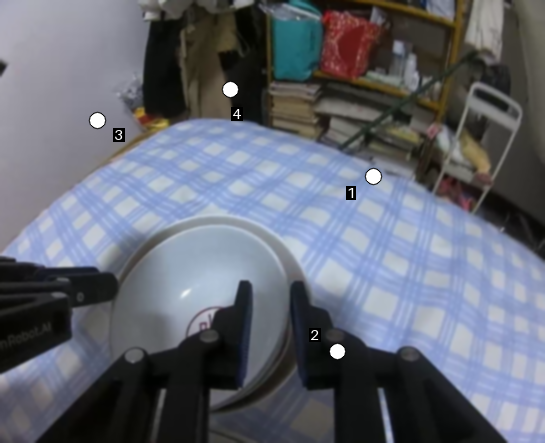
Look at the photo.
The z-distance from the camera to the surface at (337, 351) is 6.4 cm.
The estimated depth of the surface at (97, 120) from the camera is 83.4 cm.
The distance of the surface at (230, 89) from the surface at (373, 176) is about 86.6 cm.
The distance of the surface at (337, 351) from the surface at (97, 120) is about 122.1 cm.
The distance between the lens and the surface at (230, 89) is 94.5 cm.
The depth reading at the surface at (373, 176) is 31.9 cm.
